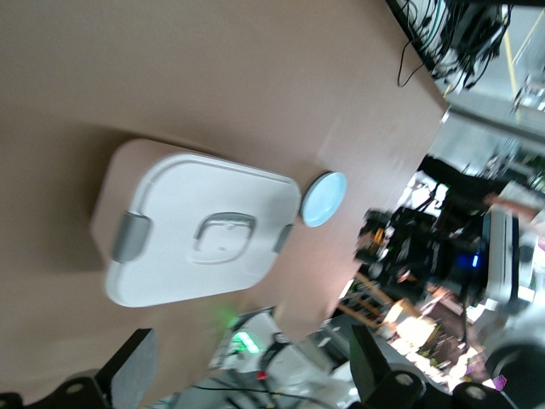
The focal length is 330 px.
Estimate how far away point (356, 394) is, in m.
0.933
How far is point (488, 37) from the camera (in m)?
1.097
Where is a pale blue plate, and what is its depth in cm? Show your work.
Location: (324, 196)
Endpoints: (307, 225), (339, 172)
Size in pixels = sqrt((339 - 307)^2 + (225 - 172)^2) = 62 px
Real size ≈ 18.6 cm
Distance from the camera = focal length * real size / size in pixels = 330 * 18.6 / 62 = 99.0 cm
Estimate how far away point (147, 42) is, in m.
0.459
